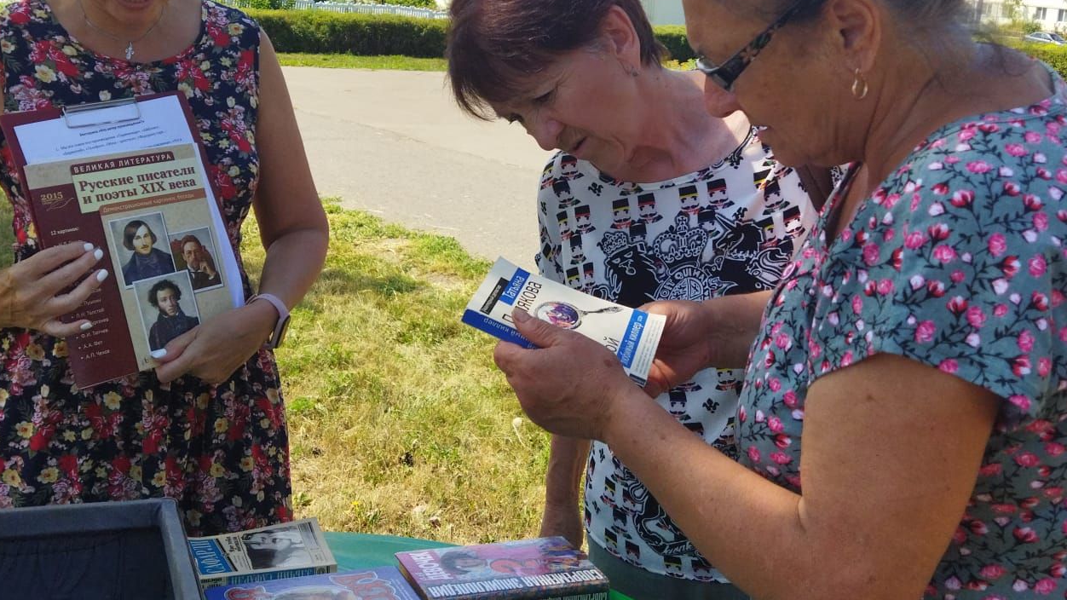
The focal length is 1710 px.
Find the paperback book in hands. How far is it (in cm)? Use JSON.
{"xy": [564, 314], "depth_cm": 167.4}
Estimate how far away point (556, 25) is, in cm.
178.3
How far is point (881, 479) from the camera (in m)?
1.254
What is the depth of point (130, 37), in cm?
194.6
